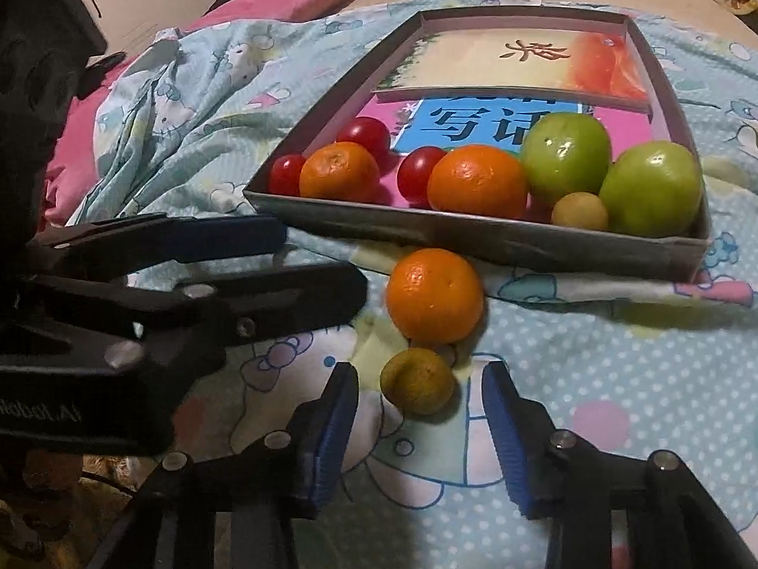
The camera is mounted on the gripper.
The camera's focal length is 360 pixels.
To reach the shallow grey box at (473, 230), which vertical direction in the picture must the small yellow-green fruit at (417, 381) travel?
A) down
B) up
B
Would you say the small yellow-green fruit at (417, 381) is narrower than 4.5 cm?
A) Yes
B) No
A
